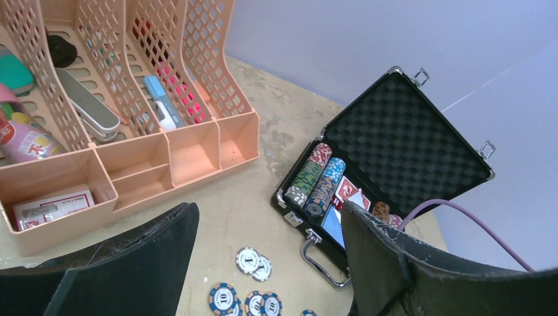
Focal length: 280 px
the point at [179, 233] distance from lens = 12 cm
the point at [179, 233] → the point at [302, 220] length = 38 cm
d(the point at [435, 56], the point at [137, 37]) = 68 cm
